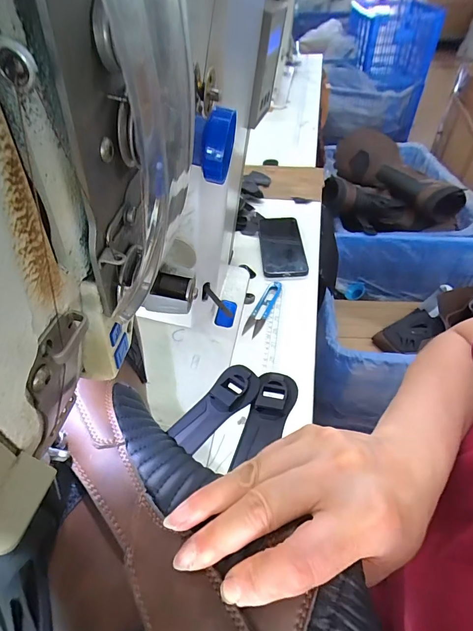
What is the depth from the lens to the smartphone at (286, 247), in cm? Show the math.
Edges: (283, 217), (283, 277)
Physical size across the view ≈ 11.2 cm
Apparent size = 277 - 217 = 60 px
Focal length ≈ 350 px
Distance = focal length × physical size / apparent size = 350 × 11.2 / 60 = 65.3 cm
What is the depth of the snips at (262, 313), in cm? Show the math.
Edges: (275, 281), (242, 335)
Physical size across the view ≈ 9.9 cm
Apparent size = √((275 - 242)² + (335 - 281)²) = 63 px
Distance = focal length × physical size / apparent size = 350 × 9.9 / 63 = 55.0 cm
